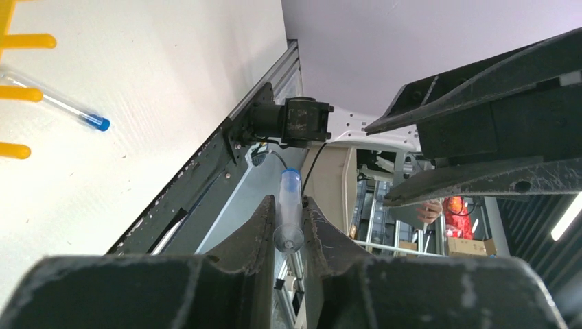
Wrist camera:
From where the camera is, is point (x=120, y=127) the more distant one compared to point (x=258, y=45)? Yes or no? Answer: no
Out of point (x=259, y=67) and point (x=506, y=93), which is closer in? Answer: point (x=506, y=93)
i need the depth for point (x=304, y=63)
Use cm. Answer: around 80.3 cm
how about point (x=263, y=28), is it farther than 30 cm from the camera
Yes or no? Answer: yes
